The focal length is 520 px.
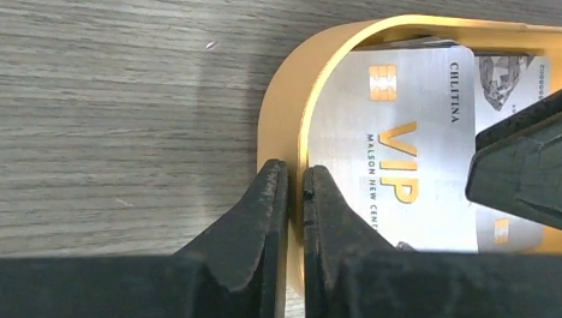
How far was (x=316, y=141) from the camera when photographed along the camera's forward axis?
17.0 cm

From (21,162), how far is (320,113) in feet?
0.296

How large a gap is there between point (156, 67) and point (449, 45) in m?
0.097

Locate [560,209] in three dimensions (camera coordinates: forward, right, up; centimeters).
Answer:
(12.3, 6.7, -1.2)

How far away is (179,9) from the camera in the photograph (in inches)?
6.36

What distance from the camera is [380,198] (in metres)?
0.179

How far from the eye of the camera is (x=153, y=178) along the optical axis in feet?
0.551

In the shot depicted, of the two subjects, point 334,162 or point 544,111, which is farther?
point 334,162

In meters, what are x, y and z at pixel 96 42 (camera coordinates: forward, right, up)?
(0.154, -0.055, 0.035)

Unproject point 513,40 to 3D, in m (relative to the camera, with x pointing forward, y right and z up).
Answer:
(0.187, 0.087, 0.044)

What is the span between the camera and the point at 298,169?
0.137m

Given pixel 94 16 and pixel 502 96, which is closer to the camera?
pixel 94 16

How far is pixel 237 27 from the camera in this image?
17.0 centimetres

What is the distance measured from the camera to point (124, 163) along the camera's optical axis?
164 mm

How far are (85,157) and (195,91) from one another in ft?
0.127

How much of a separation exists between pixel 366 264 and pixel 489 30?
15.8 centimetres

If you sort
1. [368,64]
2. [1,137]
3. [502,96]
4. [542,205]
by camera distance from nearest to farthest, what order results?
[542,205] < [1,137] < [368,64] < [502,96]

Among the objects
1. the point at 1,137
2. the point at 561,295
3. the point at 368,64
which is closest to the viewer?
the point at 561,295

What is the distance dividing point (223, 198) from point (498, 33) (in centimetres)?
11.1

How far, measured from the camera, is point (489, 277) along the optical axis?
3.4cm

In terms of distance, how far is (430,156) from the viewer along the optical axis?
0.180m

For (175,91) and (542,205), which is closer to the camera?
(542,205)
